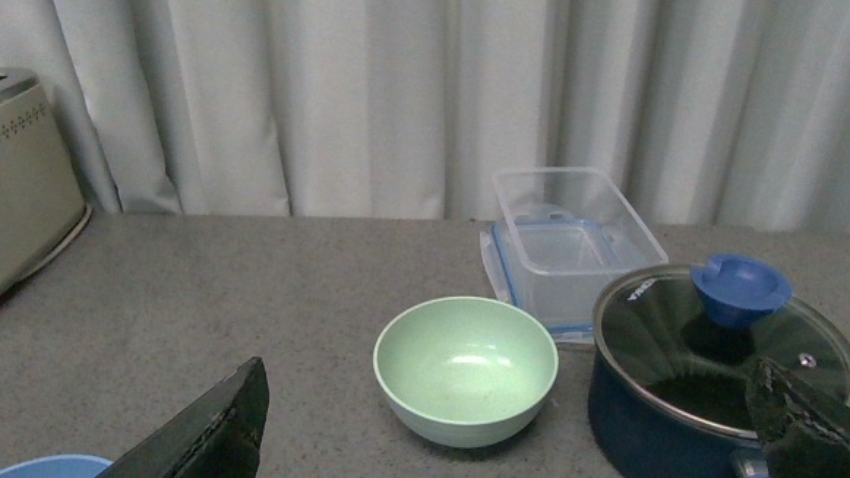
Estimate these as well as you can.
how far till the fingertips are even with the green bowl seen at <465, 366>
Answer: 28.6 cm.
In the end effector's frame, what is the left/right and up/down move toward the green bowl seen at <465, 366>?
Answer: Right by 0.5 cm, down by 25.7 cm.
